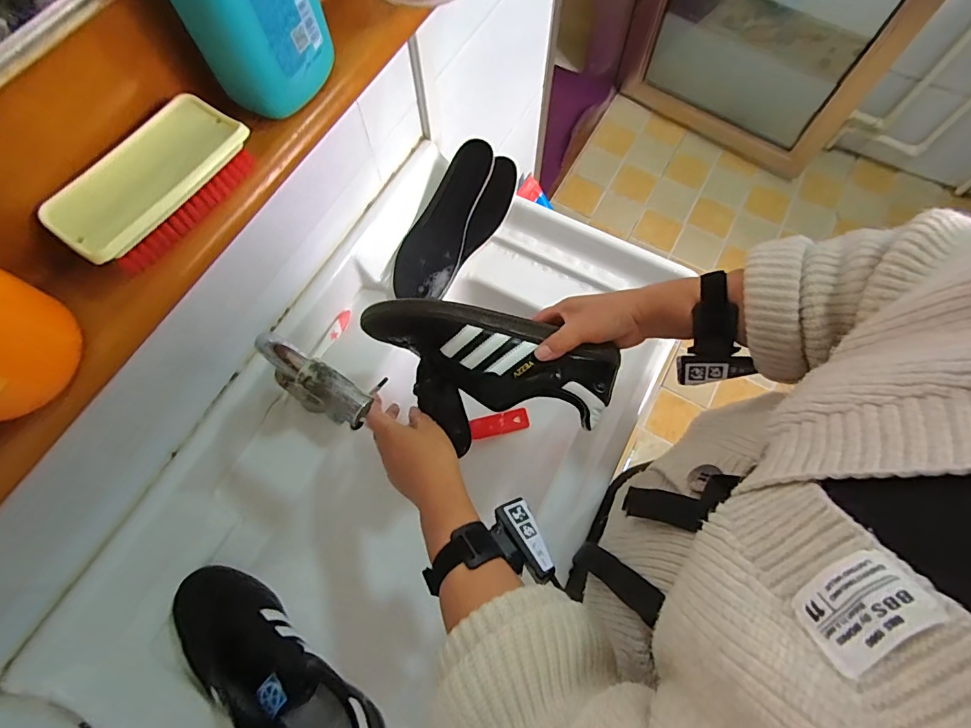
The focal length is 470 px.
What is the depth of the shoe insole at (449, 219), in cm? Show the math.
Edge pixels: (485, 141), (408, 298)
Real span parallel to the image plane ≈ 26.9 cm
Span in pixels = √((485 − 408)² + (298 − 141)²) = 175 px
Depth = focal length × real span / span in pixels = 470 × 26.9 / 175 = 72.2 cm
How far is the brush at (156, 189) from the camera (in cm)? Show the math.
Edge pixels: (65, 245), (227, 115)
Real span parallel to the image plane ≈ 14.7 cm
Span in pixels = √((227 − 65)² + (245 − 115)²) = 208 px
Depth = focal length × real span / span in pixels = 470 × 14.7 / 208 = 33.2 cm
